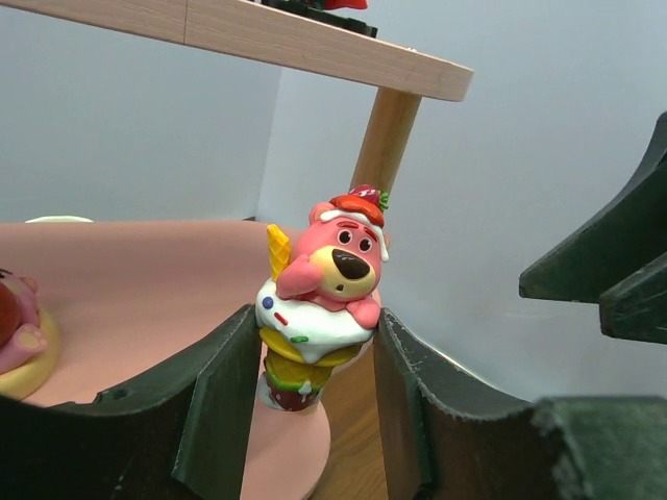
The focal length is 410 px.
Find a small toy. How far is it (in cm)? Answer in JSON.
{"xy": [316, 307], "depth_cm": 12.2}
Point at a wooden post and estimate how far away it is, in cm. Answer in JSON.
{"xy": [394, 108], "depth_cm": 26.2}
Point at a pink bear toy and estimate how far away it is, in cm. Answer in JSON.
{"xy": [22, 338], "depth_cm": 16.2}
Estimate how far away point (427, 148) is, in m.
0.597
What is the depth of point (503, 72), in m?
0.513
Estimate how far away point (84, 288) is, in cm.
23.7
